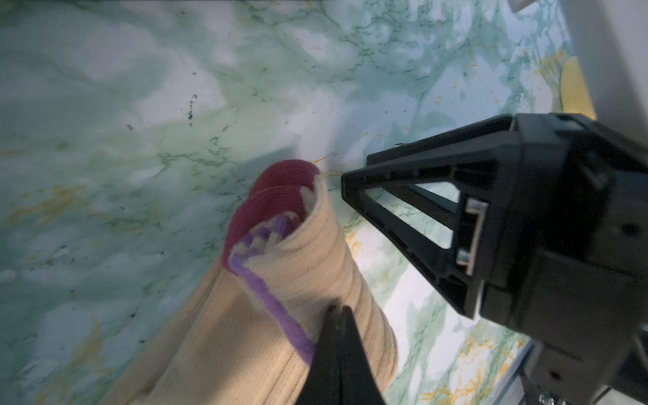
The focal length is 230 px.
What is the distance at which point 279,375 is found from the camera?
0.116 m

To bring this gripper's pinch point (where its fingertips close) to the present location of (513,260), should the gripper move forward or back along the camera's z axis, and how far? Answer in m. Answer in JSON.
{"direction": "back", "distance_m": 0.022}

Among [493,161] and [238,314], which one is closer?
[493,161]

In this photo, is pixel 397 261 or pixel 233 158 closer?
pixel 233 158

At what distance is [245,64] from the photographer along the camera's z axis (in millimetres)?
122

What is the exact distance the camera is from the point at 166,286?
0.339 ft

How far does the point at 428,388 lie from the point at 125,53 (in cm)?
26.6

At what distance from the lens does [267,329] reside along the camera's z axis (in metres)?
0.114

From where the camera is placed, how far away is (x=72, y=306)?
9.0 centimetres

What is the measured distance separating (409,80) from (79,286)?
0.696 ft

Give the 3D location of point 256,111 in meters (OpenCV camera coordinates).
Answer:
(-0.044, -0.039, 0.124)

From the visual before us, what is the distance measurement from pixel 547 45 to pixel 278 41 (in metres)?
0.346

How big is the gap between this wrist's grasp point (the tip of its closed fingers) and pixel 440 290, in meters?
0.045

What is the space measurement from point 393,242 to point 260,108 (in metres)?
0.097

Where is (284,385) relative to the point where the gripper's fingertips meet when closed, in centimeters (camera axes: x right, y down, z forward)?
(-2.7, 4.5, 2.3)

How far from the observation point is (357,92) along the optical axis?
0.503 ft

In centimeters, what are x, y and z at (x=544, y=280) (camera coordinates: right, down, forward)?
(5.2, 2.2, 5.7)

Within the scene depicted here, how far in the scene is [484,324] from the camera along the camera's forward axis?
205 millimetres

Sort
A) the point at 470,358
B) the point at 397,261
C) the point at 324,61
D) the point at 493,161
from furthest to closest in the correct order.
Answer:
the point at 470,358 > the point at 397,261 > the point at 324,61 > the point at 493,161

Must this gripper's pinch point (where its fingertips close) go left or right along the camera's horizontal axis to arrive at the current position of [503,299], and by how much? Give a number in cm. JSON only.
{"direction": "right", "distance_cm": 5.7}

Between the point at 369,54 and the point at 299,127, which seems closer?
the point at 299,127

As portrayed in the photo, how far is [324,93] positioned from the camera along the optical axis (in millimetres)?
143

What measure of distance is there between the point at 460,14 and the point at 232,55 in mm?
206

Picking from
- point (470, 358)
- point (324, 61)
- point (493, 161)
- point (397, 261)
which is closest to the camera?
point (493, 161)

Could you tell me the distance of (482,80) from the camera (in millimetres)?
217

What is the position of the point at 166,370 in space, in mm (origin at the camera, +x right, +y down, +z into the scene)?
(-75, 75, 99)

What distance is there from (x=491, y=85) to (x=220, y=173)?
0.252 meters
